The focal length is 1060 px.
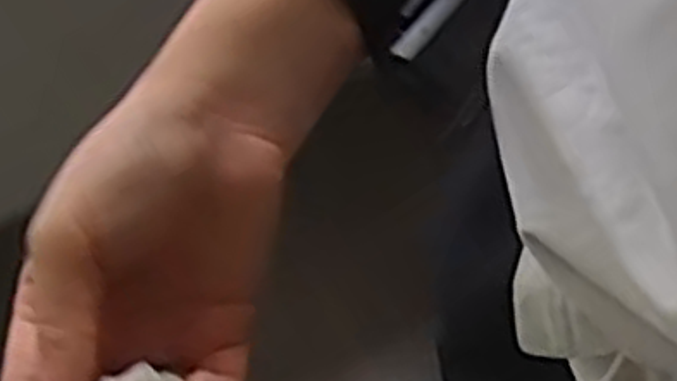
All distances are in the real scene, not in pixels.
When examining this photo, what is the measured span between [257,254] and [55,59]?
675mm

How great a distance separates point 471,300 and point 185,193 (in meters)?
0.37

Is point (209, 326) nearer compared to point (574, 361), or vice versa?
point (209, 326)

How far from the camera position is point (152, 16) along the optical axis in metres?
1.03

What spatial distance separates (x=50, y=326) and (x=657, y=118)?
185mm

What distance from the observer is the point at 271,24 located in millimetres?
364

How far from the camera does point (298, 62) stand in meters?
0.37

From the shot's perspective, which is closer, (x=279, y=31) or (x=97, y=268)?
(x=97, y=268)

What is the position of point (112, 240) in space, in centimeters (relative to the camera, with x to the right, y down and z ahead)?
(-6.9, 1.5, 33.3)

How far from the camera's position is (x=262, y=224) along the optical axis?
14.98 inches

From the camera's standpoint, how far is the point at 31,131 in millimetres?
1042

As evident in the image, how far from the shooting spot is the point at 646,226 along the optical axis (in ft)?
0.98

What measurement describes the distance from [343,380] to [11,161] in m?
0.52

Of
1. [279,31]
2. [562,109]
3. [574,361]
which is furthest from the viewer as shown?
[574,361]

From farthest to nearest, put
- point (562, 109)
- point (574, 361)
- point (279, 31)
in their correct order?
point (574, 361) → point (279, 31) → point (562, 109)

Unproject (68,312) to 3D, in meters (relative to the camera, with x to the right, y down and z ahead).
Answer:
(-0.080, 0.036, 0.325)

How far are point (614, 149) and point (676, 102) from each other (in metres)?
0.04

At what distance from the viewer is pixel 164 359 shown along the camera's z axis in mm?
374

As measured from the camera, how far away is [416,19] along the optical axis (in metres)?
0.38

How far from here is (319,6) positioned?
14.59 inches

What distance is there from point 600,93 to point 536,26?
35 mm

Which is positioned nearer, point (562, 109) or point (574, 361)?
point (562, 109)

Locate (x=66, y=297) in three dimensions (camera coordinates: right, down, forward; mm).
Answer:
(-81, 31, 326)
